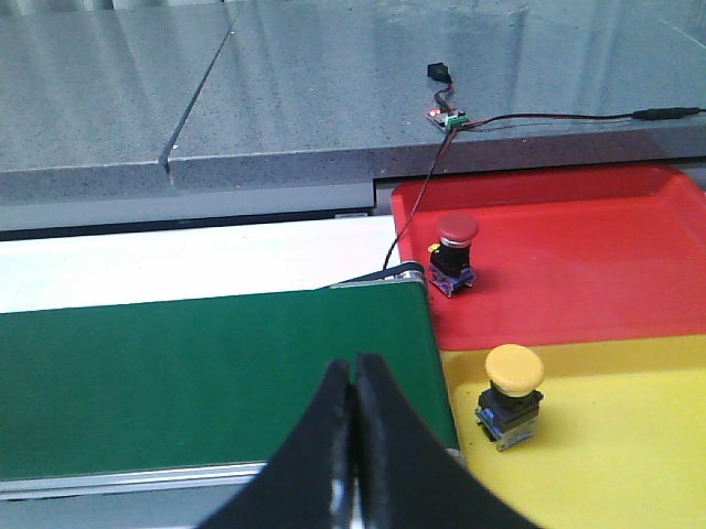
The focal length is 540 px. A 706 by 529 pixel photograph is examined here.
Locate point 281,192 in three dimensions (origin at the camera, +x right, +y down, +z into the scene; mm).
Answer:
(-86, -70, 623)

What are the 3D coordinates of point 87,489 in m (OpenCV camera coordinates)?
(-0.166, 0.146, 0.336)

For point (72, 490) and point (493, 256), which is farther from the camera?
point (493, 256)

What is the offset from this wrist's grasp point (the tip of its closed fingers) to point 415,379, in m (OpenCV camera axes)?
(0.039, 0.055, 0.253)

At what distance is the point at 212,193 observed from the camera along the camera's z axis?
2.002ft

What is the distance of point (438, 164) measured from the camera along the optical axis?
58.7 cm

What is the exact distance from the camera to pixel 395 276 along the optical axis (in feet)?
1.496

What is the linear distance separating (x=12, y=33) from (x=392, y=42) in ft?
2.301

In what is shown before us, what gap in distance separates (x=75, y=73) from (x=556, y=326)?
748mm

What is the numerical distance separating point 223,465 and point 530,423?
8.38 inches

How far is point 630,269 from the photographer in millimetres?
529

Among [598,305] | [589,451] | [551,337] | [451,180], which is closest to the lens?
[589,451]

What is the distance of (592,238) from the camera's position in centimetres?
57.2

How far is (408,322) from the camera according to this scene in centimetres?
41.1

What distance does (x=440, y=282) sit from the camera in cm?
52.1

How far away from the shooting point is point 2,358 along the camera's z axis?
413 millimetres

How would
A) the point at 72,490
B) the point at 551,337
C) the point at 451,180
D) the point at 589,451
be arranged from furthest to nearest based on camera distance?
the point at 451,180
the point at 551,337
the point at 589,451
the point at 72,490

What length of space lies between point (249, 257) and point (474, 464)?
32.3cm

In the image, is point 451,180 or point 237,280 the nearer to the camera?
point 237,280

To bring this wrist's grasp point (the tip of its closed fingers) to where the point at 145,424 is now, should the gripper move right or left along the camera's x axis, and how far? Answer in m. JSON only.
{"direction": "left", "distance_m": 0.141}

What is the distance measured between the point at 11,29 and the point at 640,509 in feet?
3.953

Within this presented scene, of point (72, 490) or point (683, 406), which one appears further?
point (683, 406)

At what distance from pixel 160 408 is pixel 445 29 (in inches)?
28.33

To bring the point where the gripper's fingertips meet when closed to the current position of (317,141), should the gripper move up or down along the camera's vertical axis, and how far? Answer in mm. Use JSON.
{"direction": "up", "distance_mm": 153}

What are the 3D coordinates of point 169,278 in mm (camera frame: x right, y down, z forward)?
(-199, 27, 575)

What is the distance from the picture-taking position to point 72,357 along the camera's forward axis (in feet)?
1.345

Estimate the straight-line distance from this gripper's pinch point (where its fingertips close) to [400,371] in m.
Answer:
0.266
